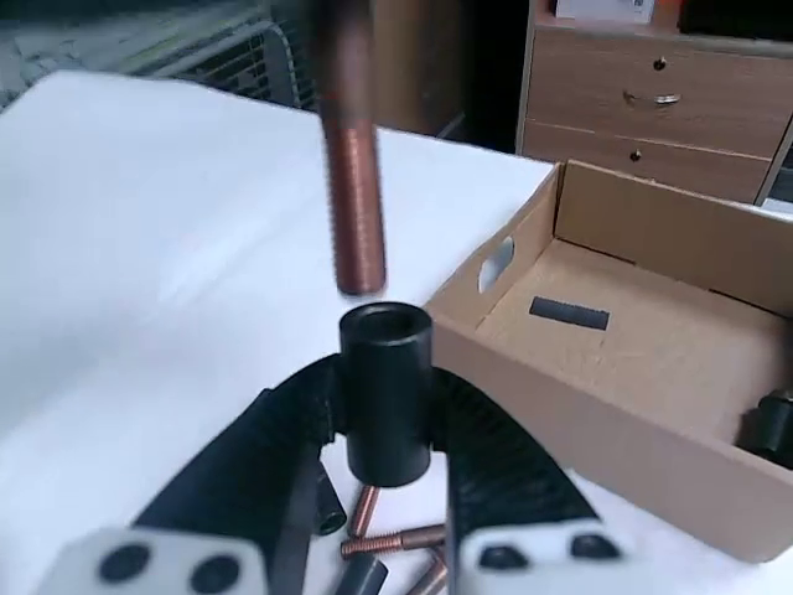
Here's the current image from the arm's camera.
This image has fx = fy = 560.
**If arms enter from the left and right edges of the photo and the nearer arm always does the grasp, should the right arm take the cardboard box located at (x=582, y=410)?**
yes

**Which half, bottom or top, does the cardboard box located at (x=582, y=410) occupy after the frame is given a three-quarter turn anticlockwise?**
bottom

